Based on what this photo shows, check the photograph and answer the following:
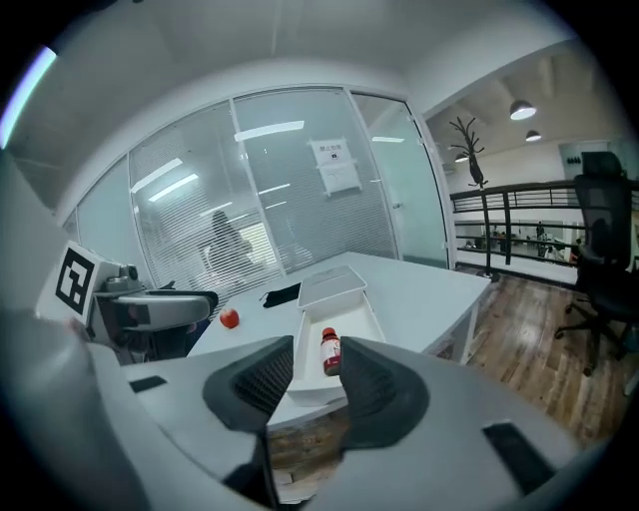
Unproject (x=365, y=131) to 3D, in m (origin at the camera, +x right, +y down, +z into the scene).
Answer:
(0.417, -1.187, 1.097)

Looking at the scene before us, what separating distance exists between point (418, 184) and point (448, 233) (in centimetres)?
73.3

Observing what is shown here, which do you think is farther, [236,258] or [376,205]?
[376,205]

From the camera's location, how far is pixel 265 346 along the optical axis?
3.46 inches

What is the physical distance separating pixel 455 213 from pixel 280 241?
2.30 meters

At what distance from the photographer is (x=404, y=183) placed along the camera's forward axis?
1354mm

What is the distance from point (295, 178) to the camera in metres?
1.03

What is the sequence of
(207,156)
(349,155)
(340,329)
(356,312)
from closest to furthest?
(340,329), (356,312), (207,156), (349,155)

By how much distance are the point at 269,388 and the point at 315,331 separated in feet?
1.02

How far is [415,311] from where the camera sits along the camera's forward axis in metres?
0.32

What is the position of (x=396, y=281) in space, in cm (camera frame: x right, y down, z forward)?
(26.7, 7.4, 49.0)

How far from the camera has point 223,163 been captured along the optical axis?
0.87 metres

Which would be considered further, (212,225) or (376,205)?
(376,205)

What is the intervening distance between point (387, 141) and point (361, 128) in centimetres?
33.6

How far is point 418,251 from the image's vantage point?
190.9 cm

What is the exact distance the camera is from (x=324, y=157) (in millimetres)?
1059

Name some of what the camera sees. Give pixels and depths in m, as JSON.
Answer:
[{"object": "bottle", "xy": [329, 351], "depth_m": 0.240}, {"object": "box", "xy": [339, 313], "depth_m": 0.394}]

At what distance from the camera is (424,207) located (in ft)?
4.85
